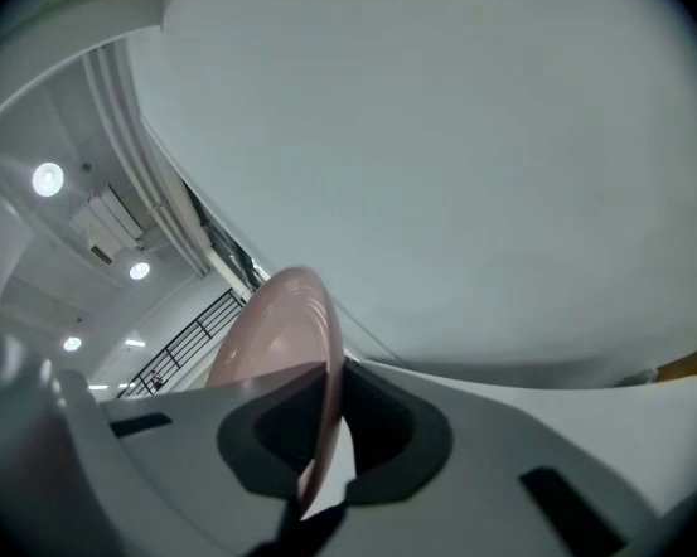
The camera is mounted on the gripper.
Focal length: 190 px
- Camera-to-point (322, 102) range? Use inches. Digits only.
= 9.8
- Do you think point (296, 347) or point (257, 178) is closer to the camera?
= point (296, 347)
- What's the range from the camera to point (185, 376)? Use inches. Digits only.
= 156.6
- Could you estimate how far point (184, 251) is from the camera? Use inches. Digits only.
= 156.7
